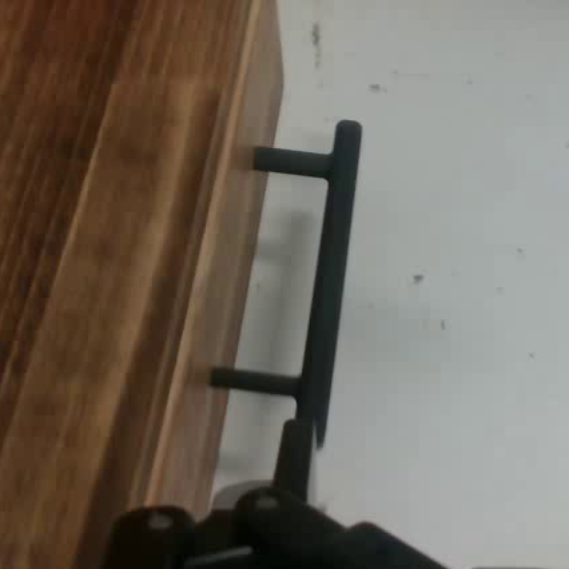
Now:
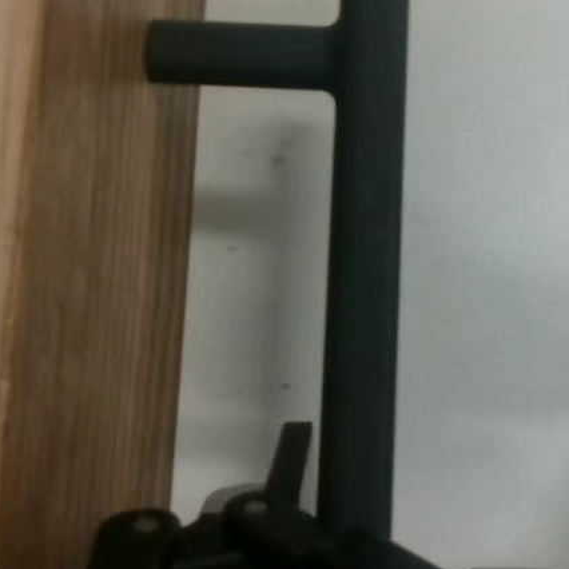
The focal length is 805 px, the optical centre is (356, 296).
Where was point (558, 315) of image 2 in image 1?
out of view
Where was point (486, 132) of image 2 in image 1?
out of view
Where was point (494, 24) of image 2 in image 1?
out of view
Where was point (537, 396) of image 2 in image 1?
out of view
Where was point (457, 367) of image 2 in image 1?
out of view
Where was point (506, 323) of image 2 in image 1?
out of view
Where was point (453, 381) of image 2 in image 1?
out of view
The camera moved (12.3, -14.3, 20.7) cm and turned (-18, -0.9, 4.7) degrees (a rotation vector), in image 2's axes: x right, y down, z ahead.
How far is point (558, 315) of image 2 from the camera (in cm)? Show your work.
In image 1: out of view, so can't triangulate
Depth by eye ≈ 23.7 cm
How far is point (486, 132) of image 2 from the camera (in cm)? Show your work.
In image 1: out of view, so can't triangulate
Depth by eye ≈ 24.6 cm
